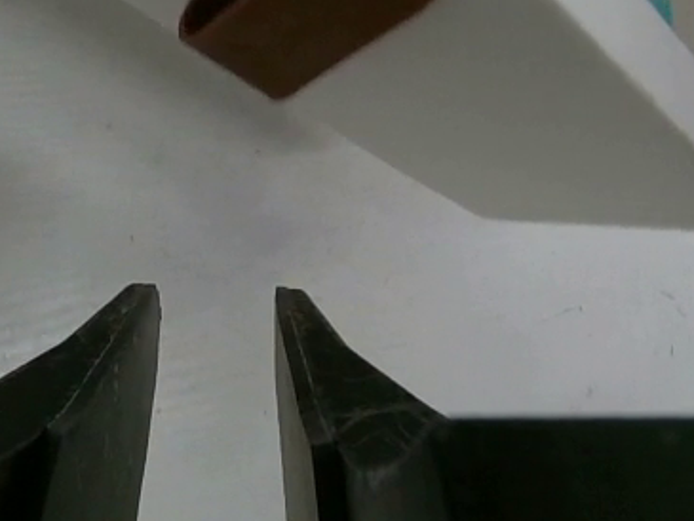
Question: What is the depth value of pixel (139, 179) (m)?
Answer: The depth is 0.223 metres.

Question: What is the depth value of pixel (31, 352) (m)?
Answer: The depth is 0.201 metres.

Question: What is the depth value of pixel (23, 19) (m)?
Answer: The depth is 0.193 metres.

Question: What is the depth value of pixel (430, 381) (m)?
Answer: The depth is 0.329 metres.

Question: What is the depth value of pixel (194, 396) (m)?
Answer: The depth is 0.242 metres.

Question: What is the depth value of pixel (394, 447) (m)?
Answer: The depth is 0.073 metres.

